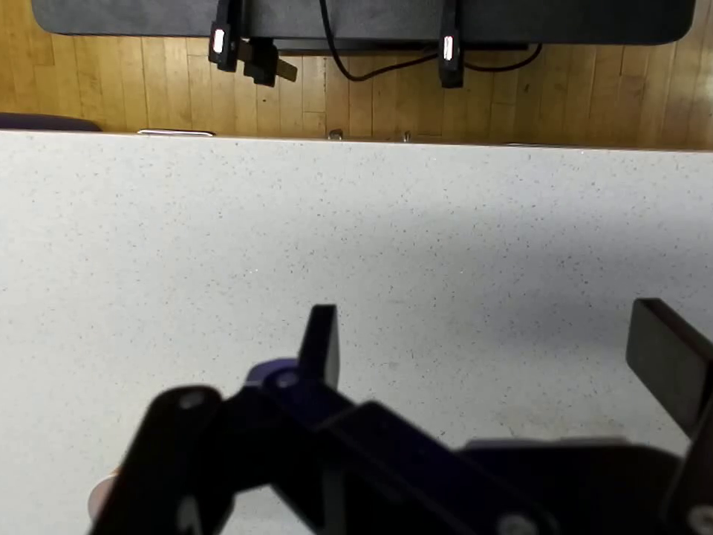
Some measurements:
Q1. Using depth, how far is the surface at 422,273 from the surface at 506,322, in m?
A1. Best guess: 0.097 m.

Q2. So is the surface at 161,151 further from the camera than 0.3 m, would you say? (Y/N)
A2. Y

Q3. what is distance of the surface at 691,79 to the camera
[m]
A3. Somewhere near 1.223 m.

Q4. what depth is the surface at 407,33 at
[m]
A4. Somewhere near 0.460 m.

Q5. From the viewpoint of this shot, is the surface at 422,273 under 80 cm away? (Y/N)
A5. Y

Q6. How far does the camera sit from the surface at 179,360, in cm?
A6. It's roughly 59.4 cm from the lens.

